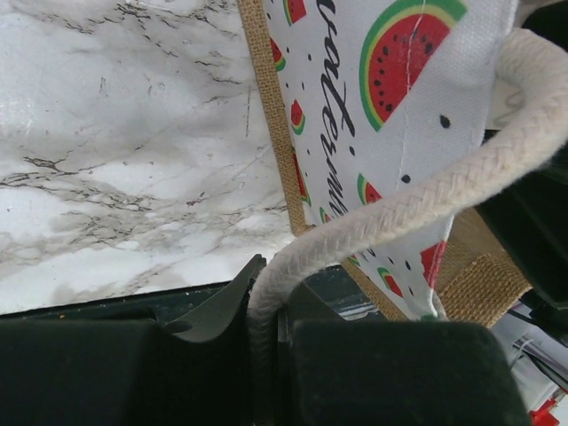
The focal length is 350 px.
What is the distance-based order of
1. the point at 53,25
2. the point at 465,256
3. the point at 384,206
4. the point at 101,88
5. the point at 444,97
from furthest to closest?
the point at 465,256 → the point at 101,88 → the point at 53,25 → the point at 444,97 → the point at 384,206

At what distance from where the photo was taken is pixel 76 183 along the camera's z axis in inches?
7.77

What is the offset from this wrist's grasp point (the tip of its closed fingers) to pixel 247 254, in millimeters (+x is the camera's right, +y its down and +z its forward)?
(-25, 11, 134)

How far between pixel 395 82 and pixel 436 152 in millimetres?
25

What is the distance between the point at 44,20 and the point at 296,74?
0.392ft

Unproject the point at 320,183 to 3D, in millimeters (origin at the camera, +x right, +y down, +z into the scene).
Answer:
(20, -21, 212)

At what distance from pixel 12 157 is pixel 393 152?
18.7 centimetres

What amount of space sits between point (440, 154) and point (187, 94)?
153 millimetres

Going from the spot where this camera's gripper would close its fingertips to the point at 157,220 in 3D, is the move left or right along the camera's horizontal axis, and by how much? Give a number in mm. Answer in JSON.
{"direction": "left", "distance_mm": 79}

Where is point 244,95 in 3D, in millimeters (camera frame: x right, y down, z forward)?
(-27, -77, 217)

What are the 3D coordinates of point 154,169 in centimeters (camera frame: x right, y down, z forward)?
(-8.2, -3.0, 21.4)

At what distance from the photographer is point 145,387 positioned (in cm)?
3.0

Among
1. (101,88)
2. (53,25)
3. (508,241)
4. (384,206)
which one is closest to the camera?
(384,206)

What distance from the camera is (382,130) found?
0.401 feet

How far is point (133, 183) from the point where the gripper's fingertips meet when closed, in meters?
0.12

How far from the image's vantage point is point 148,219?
22.9cm

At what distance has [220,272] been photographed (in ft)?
0.92

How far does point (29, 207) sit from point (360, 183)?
0.18 m

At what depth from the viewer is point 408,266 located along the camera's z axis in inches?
5.57

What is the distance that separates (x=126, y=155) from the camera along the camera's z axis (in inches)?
7.97

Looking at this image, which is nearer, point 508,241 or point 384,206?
point 384,206

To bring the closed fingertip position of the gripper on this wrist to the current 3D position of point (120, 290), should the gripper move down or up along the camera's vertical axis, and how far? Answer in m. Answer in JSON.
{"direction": "down", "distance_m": 0.033}

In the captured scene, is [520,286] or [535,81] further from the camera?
[520,286]

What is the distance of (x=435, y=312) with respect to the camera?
0.488 feet

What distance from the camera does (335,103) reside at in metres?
0.15

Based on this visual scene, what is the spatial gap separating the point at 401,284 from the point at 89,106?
0.596 feet

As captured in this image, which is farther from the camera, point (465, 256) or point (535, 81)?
point (465, 256)
